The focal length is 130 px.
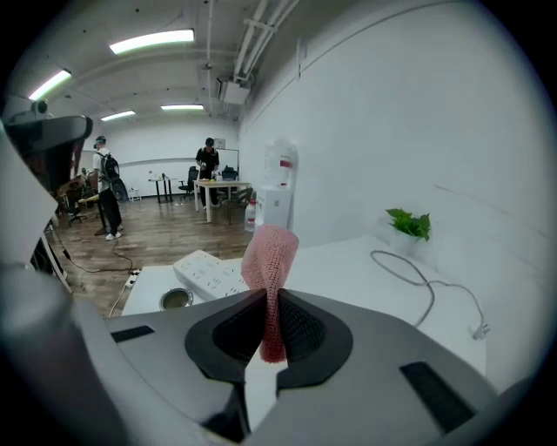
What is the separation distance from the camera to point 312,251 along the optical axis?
417 millimetres

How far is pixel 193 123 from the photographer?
3.355 metres

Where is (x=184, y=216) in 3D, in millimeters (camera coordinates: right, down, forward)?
(-2035, -207, 2566)

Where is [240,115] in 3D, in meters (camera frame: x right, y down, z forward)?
(-1.227, -3.678, 3.574)

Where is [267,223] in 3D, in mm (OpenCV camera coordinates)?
(-98, -23, 1305)

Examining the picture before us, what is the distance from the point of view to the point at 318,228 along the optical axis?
1.016m

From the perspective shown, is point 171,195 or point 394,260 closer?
point 394,260

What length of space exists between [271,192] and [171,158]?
4.725m

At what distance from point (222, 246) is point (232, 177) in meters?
2.921

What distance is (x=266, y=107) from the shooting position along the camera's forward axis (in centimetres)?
175.9

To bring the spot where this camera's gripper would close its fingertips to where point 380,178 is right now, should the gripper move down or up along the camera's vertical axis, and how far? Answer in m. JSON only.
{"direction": "up", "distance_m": 0.292}

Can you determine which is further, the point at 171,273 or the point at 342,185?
the point at 342,185

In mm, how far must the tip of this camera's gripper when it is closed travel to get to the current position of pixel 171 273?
295

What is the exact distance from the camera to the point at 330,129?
0.782 meters

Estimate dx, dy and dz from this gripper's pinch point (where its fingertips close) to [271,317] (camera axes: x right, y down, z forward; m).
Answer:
(0.002, 0.020, -0.014)

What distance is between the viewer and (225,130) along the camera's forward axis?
3.896 meters

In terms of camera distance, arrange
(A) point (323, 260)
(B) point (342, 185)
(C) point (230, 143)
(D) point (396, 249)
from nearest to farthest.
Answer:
(A) point (323, 260)
(D) point (396, 249)
(B) point (342, 185)
(C) point (230, 143)

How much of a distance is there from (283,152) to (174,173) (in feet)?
15.284

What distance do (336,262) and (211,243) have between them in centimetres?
182.3

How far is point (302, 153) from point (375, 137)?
26.68 inches

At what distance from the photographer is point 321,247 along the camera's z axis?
44.2cm

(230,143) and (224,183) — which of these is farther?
(230,143)

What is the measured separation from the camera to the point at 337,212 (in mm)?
832

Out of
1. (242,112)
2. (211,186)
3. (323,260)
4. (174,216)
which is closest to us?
(323,260)

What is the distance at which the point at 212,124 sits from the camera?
362.9 cm

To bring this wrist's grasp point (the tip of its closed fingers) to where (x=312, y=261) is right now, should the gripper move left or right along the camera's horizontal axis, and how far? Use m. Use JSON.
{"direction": "right", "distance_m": 0.108}

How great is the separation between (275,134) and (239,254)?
165.9 cm
